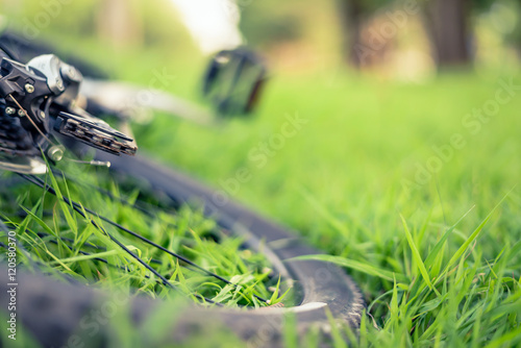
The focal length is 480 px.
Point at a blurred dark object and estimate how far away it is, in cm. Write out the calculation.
Location: (234, 81)
Edge pixels: (221, 115), (247, 50)
Span in pixels = sqrt((247 - 221)^2 + (115 - 50)^2) = 70 px
Physical span: about 9.9 cm
Depth = focal length * physical span / span in pixels = 480 * 9.9 / 70 = 67.9 cm
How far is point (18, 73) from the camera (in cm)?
37.1
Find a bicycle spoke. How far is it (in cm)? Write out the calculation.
Location: (108, 234)
Edge pixels: (19, 174), (215, 303)
Span in pixels = sqrt((215 - 19)^2 + (303 - 174)^2) = 235 px
Physical span: about 19.9 cm
Depth = focal length * physical span / span in pixels = 480 * 19.9 / 235 = 40.6 cm
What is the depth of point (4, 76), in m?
0.367
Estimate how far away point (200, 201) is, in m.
0.572
